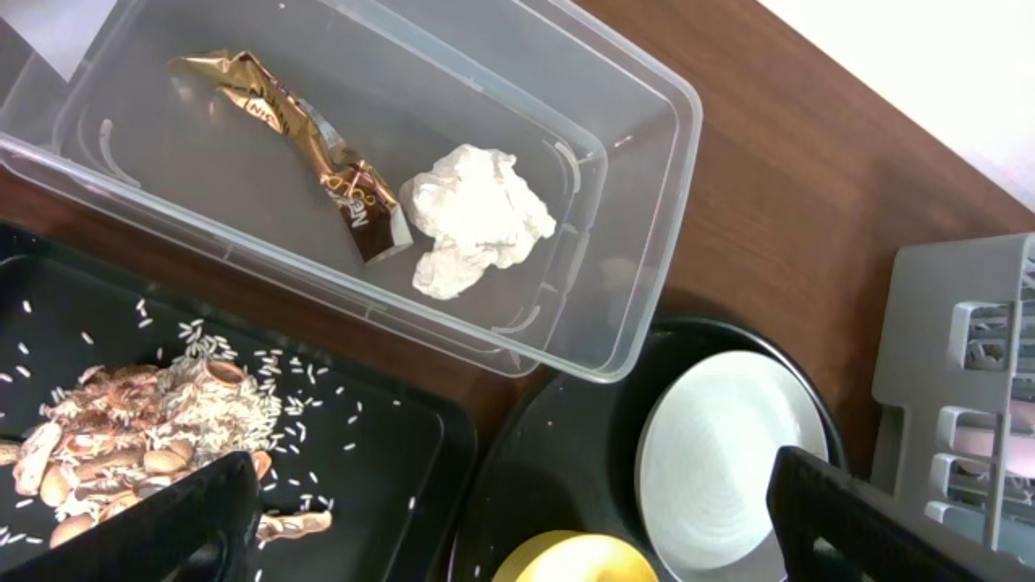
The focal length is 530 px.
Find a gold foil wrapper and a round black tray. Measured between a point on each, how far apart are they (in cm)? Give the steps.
Gold foil wrapper: pixel (353, 185), depth ≈ 29.8 cm
Round black tray: pixel (558, 468), depth ≈ 36.7 cm
Difference across the image ≈ 22.1 cm
Depth difference = 36.7 - 29.8 = 6.9 cm
Straight-line distance = √(difference across the image² + depth difference²) = √(22.1² + 6.9²) = 23.2 cm
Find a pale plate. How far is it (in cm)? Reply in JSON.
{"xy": [735, 411], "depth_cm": 42.6}
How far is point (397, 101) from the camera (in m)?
0.348
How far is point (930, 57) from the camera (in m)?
0.495
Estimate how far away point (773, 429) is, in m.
0.439
